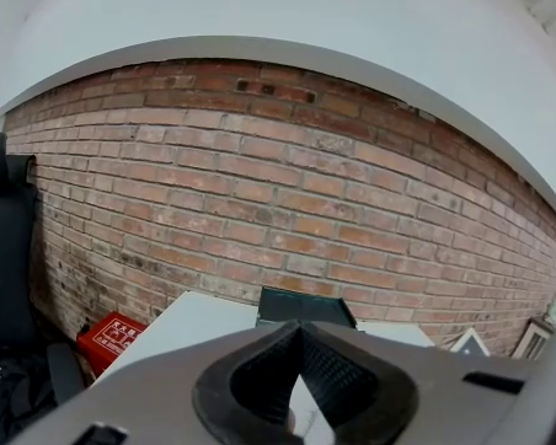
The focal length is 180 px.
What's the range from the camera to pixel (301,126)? 47.3 cm
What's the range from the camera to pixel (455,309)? 49.9 cm
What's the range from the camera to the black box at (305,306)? 46.6 cm
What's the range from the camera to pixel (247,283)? 53.7 cm
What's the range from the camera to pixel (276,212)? 50.6 cm
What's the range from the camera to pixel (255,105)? 47.5 cm
